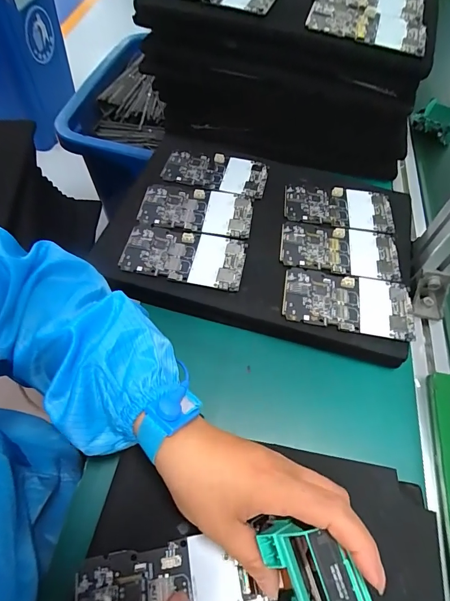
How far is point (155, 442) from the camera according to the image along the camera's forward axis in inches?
9.56

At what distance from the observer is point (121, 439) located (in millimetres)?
280

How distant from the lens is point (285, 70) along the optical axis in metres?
0.422

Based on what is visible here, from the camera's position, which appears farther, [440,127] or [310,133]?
[440,127]

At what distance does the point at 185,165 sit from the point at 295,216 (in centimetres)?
15.8

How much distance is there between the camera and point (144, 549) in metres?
0.256

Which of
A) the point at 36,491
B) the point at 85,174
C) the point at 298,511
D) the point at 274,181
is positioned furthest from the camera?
the point at 85,174

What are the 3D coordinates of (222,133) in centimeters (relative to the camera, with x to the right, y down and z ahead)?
(-0.4, -24.2, 51.7)

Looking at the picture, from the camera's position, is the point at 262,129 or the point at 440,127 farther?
the point at 440,127

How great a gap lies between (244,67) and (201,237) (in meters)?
0.218

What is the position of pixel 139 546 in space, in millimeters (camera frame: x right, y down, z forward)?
(-62, 177, 257)

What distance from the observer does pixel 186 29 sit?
405 mm

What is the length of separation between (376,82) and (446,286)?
0.245 metres

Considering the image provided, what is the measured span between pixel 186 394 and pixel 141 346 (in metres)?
0.050

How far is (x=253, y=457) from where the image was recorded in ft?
0.756

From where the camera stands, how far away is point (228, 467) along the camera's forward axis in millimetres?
226

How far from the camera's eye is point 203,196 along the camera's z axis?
431 mm

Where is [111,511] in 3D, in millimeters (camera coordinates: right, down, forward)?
(-87, 161, 273)

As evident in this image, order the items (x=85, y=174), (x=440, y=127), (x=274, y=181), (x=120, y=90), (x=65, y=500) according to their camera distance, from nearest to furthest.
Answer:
(x=65, y=500) → (x=274, y=181) → (x=440, y=127) → (x=120, y=90) → (x=85, y=174)

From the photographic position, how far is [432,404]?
0.347 m

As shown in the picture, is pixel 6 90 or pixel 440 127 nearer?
pixel 440 127

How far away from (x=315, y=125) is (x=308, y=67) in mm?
70

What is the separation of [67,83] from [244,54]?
1.331 metres
